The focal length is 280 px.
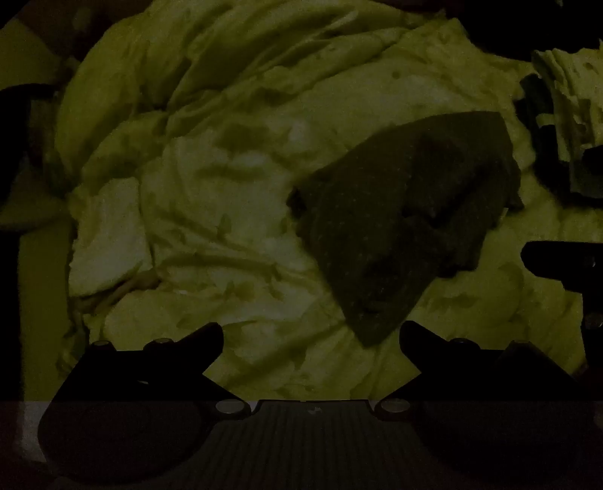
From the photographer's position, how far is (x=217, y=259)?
1.216ft

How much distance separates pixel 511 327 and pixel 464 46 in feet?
1.665

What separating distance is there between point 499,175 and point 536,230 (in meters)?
0.086

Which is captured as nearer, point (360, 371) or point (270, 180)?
point (360, 371)

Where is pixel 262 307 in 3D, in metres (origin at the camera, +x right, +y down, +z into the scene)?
(-0.058, 0.060, 0.338)

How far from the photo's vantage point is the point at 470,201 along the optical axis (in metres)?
0.296

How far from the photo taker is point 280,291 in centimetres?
34.5

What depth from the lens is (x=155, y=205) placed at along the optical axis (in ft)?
1.341

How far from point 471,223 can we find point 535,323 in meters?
0.145

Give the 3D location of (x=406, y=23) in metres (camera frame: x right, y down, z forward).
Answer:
(0.200, -0.486, 0.415)

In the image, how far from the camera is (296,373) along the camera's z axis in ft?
1.015

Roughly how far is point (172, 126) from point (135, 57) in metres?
0.191

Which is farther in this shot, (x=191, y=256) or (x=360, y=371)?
(x=191, y=256)

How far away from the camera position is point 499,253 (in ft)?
0.962

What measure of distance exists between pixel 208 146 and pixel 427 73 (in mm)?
359

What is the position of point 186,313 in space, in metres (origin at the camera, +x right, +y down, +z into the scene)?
(-0.163, 0.074, 0.345)

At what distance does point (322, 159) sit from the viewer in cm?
36.1

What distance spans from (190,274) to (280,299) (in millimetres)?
140

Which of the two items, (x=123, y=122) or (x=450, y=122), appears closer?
(x=450, y=122)

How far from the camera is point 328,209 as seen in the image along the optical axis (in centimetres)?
33.6

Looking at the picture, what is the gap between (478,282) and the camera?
0.296 meters
